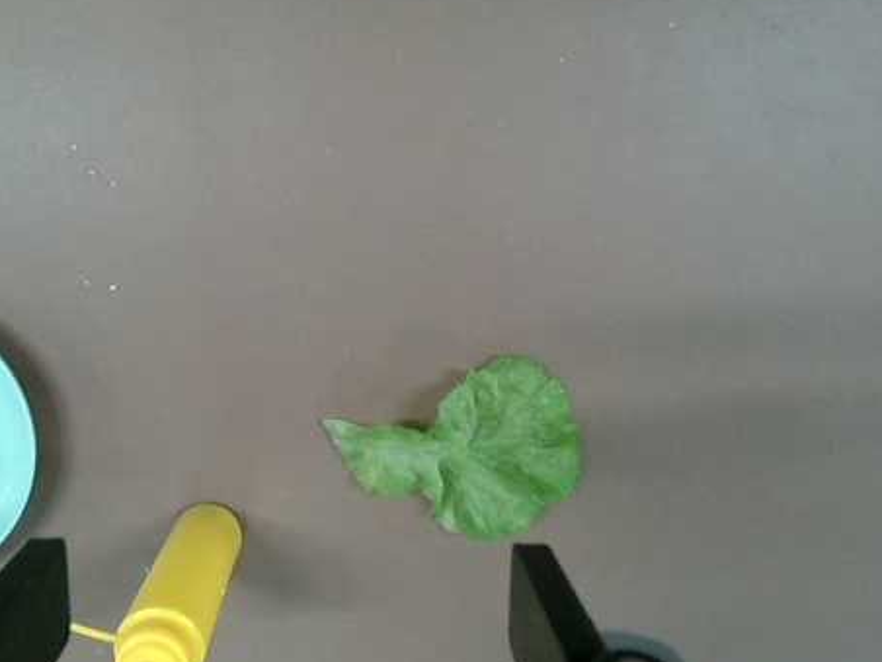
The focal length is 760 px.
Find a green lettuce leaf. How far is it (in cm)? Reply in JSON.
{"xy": [494, 459], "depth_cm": 50.6}
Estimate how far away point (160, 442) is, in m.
0.52
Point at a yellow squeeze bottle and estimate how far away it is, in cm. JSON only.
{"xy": [160, 639], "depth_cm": 38.0}
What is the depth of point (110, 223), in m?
0.50
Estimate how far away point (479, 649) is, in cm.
53.6
